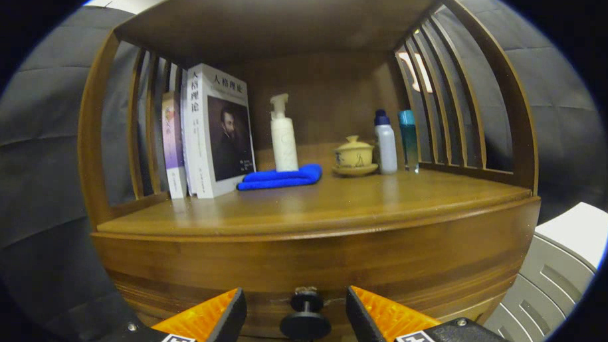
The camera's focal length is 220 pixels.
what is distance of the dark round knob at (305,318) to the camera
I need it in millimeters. 117
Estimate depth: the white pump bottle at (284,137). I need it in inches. 16.2
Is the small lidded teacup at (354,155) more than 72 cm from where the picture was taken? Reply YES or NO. NO
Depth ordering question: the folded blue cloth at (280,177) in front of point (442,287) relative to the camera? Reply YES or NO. NO
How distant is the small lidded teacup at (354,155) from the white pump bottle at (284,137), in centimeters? 13.6
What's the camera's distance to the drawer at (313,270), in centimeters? 14.8
